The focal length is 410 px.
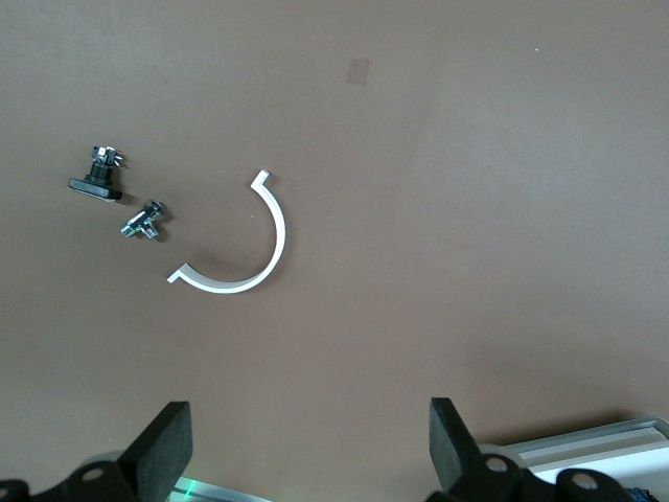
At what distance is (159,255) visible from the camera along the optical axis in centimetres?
54.5

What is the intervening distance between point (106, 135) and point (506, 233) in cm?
53.2

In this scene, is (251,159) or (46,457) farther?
(46,457)

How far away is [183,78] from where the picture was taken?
1.618 ft

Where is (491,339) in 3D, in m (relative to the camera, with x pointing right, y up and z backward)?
(0.218, -0.119, -0.572)

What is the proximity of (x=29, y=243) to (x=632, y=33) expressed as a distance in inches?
31.79

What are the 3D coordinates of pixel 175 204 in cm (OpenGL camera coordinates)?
(-21.3, 6.7, -52.9)

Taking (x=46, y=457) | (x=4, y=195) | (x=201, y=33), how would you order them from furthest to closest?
(x=46, y=457) > (x=4, y=195) > (x=201, y=33)

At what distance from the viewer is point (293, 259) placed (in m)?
0.546

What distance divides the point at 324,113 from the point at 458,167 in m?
0.183

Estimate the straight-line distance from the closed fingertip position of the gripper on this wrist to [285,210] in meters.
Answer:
0.390

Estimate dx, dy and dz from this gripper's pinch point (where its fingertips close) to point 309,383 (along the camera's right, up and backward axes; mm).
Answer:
(-30, -123, -424)

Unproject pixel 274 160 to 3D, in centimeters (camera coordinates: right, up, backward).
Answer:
(-8.1, 12.1, -51.5)

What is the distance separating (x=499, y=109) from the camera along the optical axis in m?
0.499

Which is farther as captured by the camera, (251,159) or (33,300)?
(33,300)

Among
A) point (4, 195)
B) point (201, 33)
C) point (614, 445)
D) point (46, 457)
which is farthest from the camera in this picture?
point (46, 457)

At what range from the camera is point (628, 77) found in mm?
490

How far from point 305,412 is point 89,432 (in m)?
0.332

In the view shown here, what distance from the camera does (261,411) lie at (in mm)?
600

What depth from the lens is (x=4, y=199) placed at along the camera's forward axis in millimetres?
528

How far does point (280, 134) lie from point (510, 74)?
0.955 feet

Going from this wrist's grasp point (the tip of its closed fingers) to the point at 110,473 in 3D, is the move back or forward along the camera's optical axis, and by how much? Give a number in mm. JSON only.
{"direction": "back", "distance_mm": 60}

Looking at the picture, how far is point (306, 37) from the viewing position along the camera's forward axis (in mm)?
482

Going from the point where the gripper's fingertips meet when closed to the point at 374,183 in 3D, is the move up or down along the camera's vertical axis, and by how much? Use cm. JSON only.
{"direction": "up", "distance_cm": 15.5}

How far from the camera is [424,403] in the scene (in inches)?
23.44

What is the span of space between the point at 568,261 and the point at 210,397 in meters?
0.541

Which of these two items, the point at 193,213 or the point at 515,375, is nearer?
the point at 193,213
